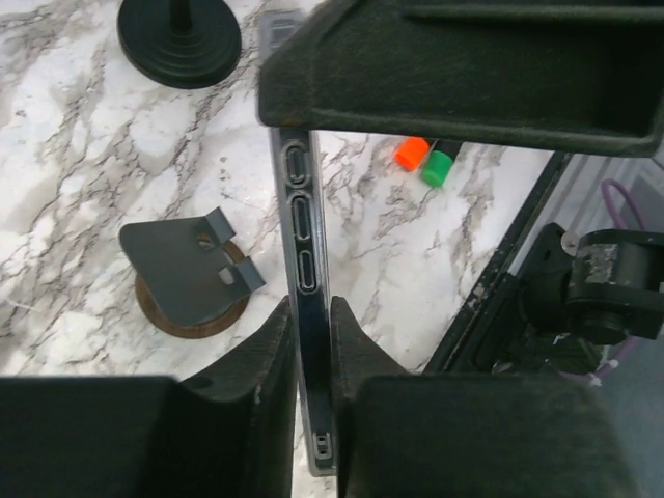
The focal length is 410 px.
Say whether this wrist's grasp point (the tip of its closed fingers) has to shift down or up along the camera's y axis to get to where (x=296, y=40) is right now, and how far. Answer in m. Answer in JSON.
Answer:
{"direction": "up", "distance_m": 0.063}

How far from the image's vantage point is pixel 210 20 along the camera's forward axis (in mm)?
389

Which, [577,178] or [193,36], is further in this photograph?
[577,178]

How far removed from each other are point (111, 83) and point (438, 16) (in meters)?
0.377

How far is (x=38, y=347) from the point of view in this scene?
0.305 m

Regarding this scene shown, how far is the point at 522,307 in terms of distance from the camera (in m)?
0.423

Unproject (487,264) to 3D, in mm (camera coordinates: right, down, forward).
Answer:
(164, 11, 439)

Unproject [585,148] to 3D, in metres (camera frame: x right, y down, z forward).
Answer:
(0.050, -0.021, 0.080)

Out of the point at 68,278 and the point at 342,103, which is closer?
the point at 342,103

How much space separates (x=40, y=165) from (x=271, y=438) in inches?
14.26

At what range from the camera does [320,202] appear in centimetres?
10.5

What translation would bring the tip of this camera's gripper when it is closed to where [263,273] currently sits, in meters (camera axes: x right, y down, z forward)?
(-0.058, -0.002, 0.217)

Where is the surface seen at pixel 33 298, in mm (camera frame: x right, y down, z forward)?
(-233, 34, 311)

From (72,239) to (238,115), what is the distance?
0.600ft

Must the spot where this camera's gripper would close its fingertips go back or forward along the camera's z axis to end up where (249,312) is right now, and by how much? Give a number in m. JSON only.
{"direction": "forward", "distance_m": 0.206}

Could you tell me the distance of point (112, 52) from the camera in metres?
0.371

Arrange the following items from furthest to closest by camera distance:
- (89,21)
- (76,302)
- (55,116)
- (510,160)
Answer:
(510,160) → (89,21) → (55,116) → (76,302)

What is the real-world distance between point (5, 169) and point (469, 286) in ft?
1.415

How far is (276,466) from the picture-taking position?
8.4cm

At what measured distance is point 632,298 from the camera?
29.9cm

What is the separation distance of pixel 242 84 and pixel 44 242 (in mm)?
226

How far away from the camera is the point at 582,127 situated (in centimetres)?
8.2

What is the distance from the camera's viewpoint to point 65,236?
1.071 ft

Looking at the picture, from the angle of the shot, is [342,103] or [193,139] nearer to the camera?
[342,103]

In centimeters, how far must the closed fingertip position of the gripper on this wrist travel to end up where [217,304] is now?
13.2

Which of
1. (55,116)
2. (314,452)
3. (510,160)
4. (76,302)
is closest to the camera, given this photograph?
(314,452)
